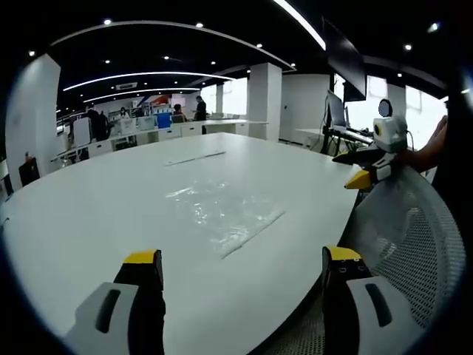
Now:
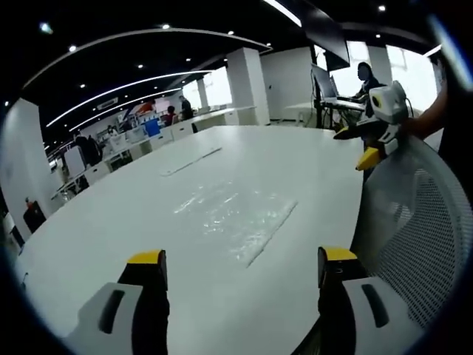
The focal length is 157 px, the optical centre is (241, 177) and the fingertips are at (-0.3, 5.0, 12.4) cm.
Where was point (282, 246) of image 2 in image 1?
[262, 246]
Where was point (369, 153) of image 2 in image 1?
[360, 174]
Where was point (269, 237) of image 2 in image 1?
[251, 236]
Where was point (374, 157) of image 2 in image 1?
[364, 179]
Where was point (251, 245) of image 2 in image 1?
[232, 240]
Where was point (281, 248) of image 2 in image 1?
[260, 247]
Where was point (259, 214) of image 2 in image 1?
[246, 214]
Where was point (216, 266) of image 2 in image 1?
[193, 252]
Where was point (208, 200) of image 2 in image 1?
[202, 194]
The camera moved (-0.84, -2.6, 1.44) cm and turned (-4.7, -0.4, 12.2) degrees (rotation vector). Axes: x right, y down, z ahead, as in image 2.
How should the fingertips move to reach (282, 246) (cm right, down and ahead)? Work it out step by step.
Same point in image 1: (262, 246)
Lens distortion: too large to triangulate
Depth by eye ≈ 21.7 cm
Right of the camera ≈ 6.4 cm
Down from the camera ≈ 10.5 cm
Offset = (right, down, depth) − fingertips = (6.4, 10.5, 21.7) − (-0.3, 5.0, 12.4) = (6.7, 5.5, 9.3) cm
Would closing now pinch that exact spot? no
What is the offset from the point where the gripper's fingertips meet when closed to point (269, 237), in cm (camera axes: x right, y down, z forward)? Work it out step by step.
Same point in image 1: (251, 236)
Lens distortion: small
Without the rotation = (251, 236) rotated by (4.7, 0.4, -12.2) degrees = (262, 218)
Disparity in y = 218 − 237 = -19 px
Pixels from centre = 218 − 177 = 41 px
Depth = (focal length × move down − pixels from centre × move ahead) ÷ disparity = (157 × (-2.6) − 41 × 1.44) ÷ (-19) = (-408.2 − 59.04) ÷ (-19) = -467.24 ÷ (-19) = 24.6 cm
Right of the camera ≈ 4.7 cm
Down from the camera ≈ 10.0 cm
Offset = (right, down, depth) − fingertips = (4.7, 10.0, 24.6) − (-0.3, 5.0, 12.4) = (5.0, 5.0, 12.2) cm
Would closing now pinch that exact spot? no
